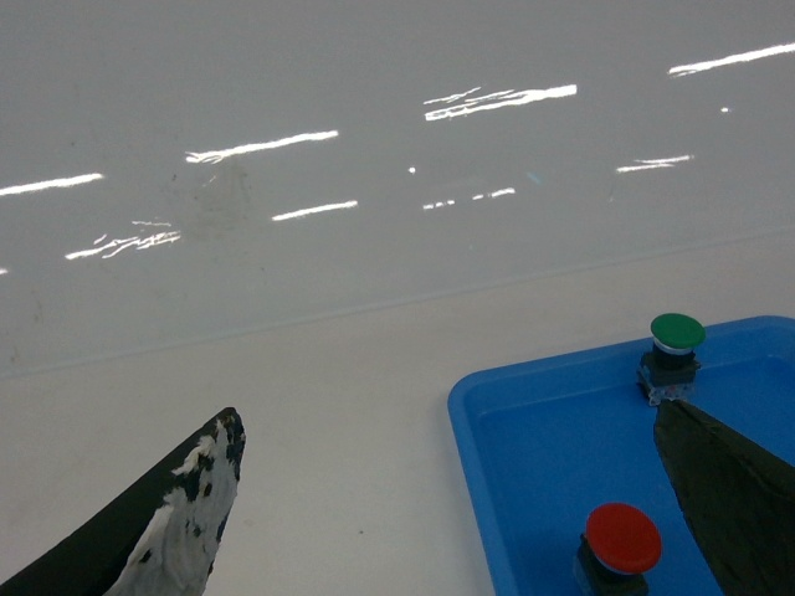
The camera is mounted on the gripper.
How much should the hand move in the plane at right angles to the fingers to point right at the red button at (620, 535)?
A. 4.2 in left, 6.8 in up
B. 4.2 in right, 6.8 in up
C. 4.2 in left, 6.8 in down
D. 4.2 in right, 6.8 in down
D.
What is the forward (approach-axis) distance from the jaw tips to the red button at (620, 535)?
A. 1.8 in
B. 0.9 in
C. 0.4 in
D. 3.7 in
D.
